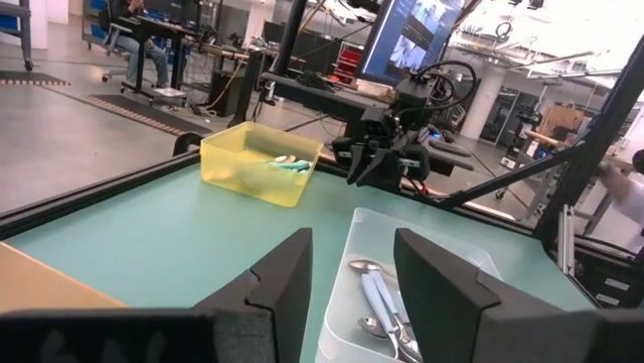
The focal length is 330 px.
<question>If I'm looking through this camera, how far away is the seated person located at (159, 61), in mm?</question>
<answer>About 3956 mm from the camera.</answer>
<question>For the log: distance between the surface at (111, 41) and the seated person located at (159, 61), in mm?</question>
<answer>Best guess: 512 mm.</answer>
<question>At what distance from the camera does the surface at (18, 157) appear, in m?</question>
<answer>I'd estimate 2.088 m.</answer>
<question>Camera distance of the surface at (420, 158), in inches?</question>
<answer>Roughly 21.3 in.</answer>
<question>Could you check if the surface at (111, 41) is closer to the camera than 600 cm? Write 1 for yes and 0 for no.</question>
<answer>1</answer>
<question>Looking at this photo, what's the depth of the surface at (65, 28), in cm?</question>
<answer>Estimated at 505.3 cm.</answer>
